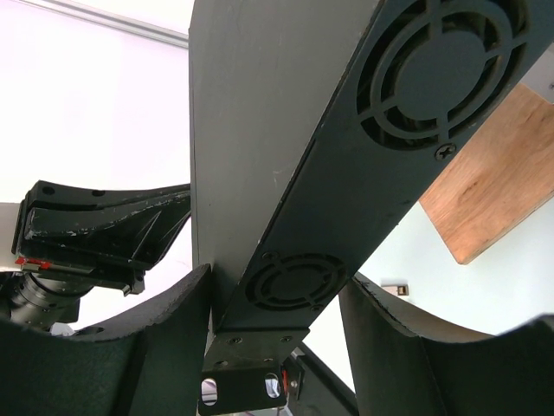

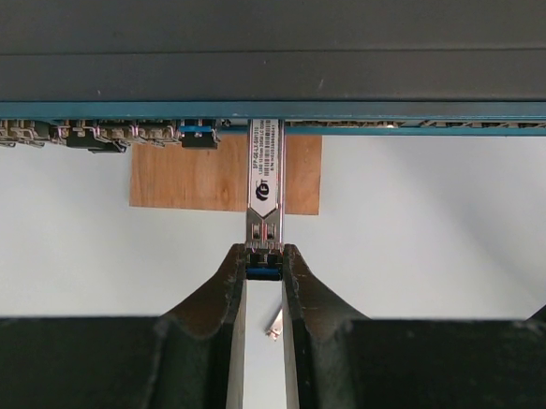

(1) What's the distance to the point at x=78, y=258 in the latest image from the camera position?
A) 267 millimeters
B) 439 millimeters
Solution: B)
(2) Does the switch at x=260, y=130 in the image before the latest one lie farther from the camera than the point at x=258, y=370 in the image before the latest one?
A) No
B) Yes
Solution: A)
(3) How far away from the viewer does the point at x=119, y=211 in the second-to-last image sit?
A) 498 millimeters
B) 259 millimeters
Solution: B)
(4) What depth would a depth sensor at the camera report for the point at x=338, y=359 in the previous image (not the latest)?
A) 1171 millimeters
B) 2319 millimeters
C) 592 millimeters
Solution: C)
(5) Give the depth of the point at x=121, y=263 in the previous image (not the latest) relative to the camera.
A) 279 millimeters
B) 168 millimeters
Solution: A)
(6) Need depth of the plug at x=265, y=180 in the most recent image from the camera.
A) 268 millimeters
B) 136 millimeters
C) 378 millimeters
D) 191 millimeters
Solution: B)
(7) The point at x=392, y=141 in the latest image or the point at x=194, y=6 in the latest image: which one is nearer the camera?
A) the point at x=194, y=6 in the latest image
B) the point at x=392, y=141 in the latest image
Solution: A)
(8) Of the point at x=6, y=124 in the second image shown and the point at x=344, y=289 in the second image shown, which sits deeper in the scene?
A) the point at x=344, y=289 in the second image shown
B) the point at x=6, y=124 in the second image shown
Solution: A)
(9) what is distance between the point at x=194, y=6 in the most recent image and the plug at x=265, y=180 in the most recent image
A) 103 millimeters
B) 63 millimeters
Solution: B)
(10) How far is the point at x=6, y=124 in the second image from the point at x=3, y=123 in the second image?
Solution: 1 millimeter.
